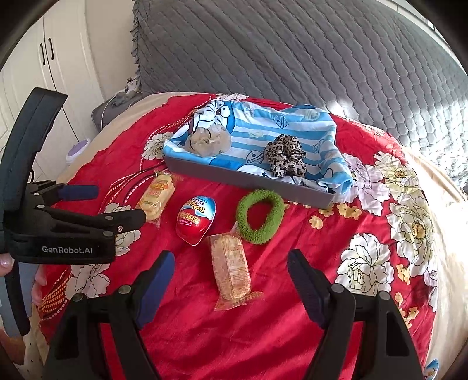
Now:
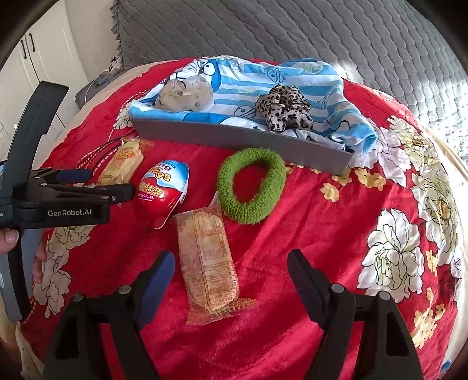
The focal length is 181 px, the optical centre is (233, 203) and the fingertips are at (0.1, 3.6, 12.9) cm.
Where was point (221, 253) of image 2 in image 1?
[240, 262]
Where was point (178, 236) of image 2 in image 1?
[212, 250]
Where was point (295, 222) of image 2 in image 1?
[289, 243]
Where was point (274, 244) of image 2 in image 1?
[274, 258]
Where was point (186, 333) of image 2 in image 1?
[211, 319]
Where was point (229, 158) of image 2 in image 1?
[245, 197]
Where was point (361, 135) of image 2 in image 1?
[339, 181]
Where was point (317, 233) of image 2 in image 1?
[304, 251]
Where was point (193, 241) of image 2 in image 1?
[222, 253]
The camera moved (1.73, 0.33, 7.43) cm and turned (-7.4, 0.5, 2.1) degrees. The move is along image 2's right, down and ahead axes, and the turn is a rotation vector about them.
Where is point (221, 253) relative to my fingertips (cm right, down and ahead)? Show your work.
Match in image 1: (240, 262)
Lens distortion: too large to triangulate
Estimated depth ≈ 12.6 cm
Right of the camera = (x - centre x) · depth / focal length = (221 - 233) · 12.6 / 181 = -0.8 cm
Down from the camera = (y - centre y) · depth / focal length = (253 - 203) · 12.6 / 181 = 3.5 cm
From the fingertips = (right, down, depth) - fingertips = (-0.8, 3.5, 12.6) - (0.1, 3.6, 12.9) = (-0.9, -0.1, -0.3) cm
Would closing now pinch that exact spot? yes
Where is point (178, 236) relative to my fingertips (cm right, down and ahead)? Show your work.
Match in image 1: (212, 250)
Lens distortion: small
With the camera's turn undone = (212, 250) rotated by (7.4, -0.5, -2.1) degrees = (212, 227)
Parallax in x = 212 - 178 = 34 px
Pixels from centre = 212 - 233 = -21 px
Depth = (focal length · move right - pixels from centre · move ahead) / parallax = (181 · 1.73 - (-21) · 7.43) / 34 = (313.13 - (-156.03)) / 34 = 469.16 / 34 = 13.8 cm
Right of the camera = (x - centre x) · depth / focal length = (178 - 233) · 13.8 / 181 = -4.2 cm
Down from the camera = (y - centre y) · depth / focal length = (236 - 203) · 13.8 / 181 = 2.5 cm
From the fingertips = (right, down, depth) - fingertips = (-4.2, 2.5, 13.8) - (0.1, 3.6, 12.9) = (-4.3, -1.1, 0.9) cm
Would closing now pinch that exact spot? maybe
